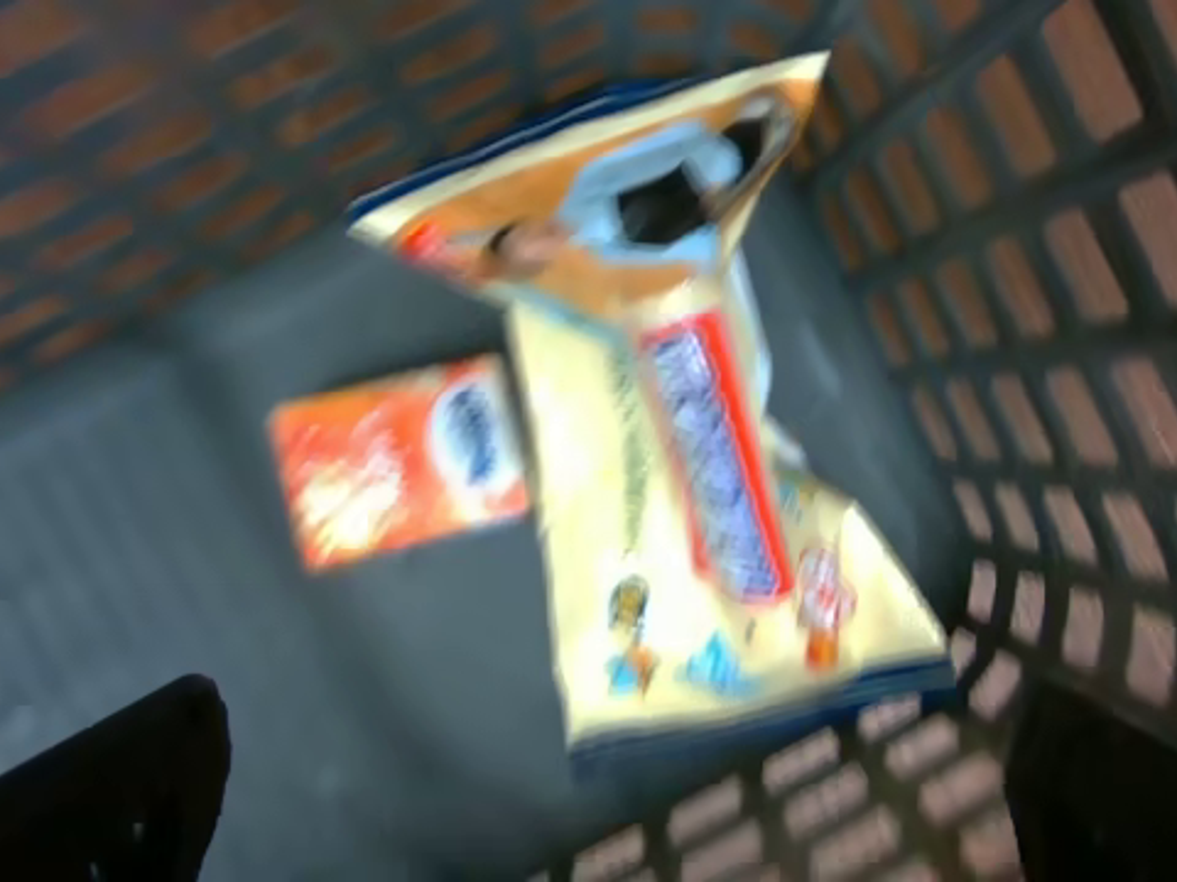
Q1. will need to grip the small orange tissue packet, how wide is it
Report lengths in cm.
A1. about 7.7 centimetres

Q2. What is the depth value of the small orange tissue packet? Report lengths in cm.
A2. about 25.7 centimetres

